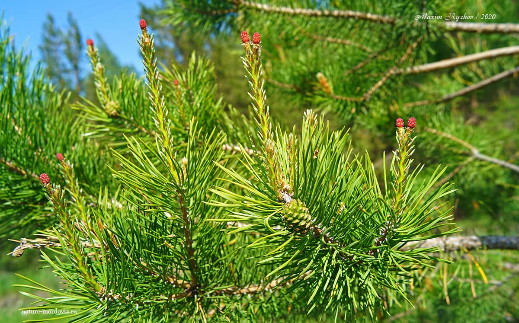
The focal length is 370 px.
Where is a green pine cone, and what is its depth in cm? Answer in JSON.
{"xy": [297, 216], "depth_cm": 24.2}
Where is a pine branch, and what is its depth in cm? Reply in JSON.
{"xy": [261, 110], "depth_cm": 22.6}
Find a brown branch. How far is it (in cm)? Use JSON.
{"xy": [189, 241], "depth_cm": 30.0}
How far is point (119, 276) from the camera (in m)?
0.270
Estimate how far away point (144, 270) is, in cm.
29.7
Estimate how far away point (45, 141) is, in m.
0.435
